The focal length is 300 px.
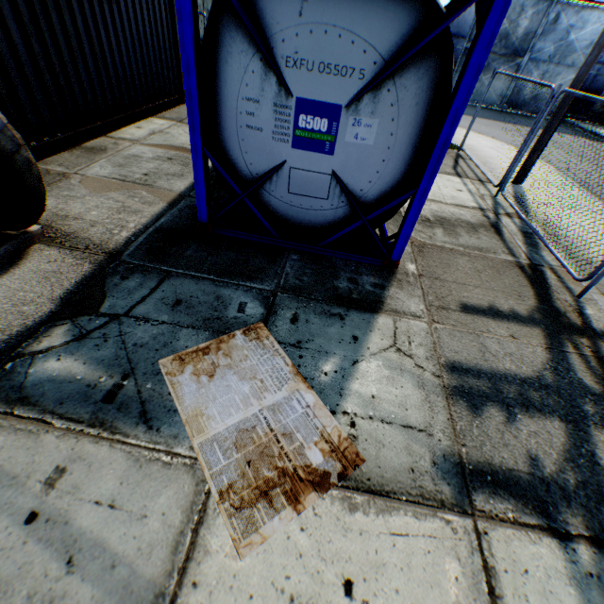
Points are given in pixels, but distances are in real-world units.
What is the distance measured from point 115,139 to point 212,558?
7876mm

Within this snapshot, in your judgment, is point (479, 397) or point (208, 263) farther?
point (208, 263)

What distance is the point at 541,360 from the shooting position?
11.2ft

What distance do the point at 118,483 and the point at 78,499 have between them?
0.73 feet

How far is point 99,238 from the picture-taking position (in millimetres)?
3957

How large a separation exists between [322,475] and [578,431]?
2488 millimetres

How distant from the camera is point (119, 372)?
103 inches

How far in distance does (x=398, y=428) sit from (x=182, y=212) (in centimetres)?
424

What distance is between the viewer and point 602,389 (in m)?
3.22

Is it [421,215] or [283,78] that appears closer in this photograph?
[283,78]

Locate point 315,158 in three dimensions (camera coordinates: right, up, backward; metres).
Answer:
(0.16, 1.69, -3.54)

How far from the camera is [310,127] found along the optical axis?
11.0 feet

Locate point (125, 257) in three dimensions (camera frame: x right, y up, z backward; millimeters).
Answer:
(-2186, 557, -3750)

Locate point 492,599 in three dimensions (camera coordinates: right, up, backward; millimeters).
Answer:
(1165, -1824, -1850)

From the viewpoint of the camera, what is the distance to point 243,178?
3.97 m

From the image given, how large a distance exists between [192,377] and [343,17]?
3589 millimetres

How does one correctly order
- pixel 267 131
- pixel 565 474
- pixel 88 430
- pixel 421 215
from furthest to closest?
pixel 421 215 → pixel 267 131 → pixel 565 474 → pixel 88 430

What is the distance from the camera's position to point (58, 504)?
1.90 meters

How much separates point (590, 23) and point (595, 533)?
1141 inches

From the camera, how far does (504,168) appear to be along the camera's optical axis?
9281mm

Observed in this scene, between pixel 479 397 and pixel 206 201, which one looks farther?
pixel 206 201

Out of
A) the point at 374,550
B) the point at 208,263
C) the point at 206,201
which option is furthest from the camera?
the point at 206,201

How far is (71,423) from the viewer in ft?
7.41
